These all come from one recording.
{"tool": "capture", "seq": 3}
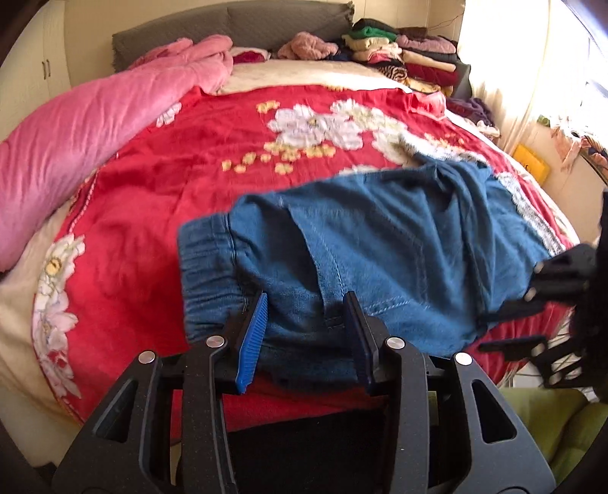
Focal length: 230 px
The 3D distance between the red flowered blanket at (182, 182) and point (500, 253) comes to 399 mm.
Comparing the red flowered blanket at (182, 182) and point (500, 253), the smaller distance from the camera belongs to point (500, 253).
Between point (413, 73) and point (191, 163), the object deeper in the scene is point (413, 73).
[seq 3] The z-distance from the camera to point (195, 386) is 54 mm.
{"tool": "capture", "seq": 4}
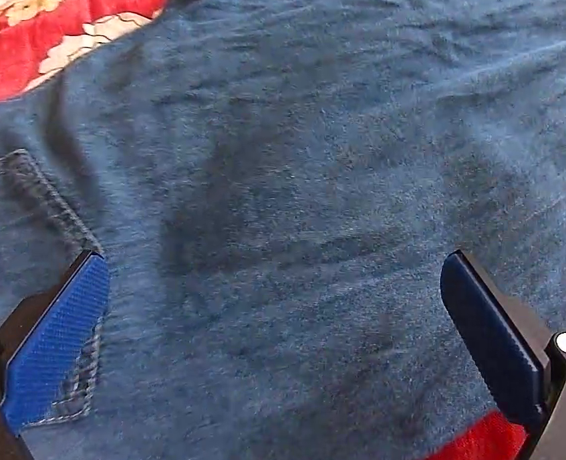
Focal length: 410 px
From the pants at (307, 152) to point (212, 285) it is 57 mm.
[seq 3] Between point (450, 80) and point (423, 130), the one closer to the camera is point (423, 130).
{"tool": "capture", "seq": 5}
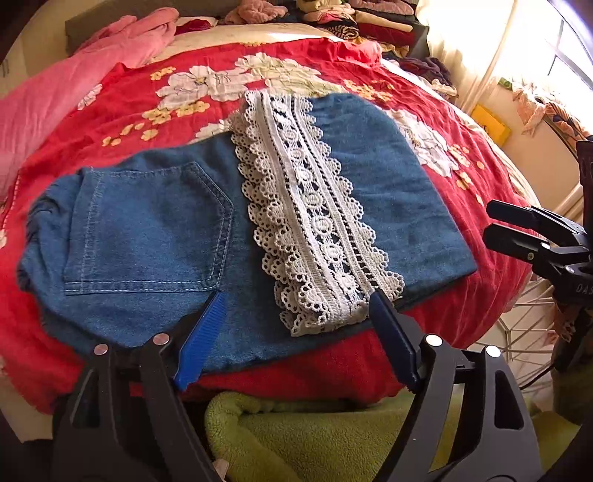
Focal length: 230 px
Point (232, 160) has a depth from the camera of 164 mm.
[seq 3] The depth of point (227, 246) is 135 mm.
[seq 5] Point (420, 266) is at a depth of 146 mm.
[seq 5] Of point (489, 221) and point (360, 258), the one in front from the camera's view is point (360, 258).
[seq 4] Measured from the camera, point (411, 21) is 166 mm away.
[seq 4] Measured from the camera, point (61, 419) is 106 mm away.
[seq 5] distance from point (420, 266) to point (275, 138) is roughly 143 mm
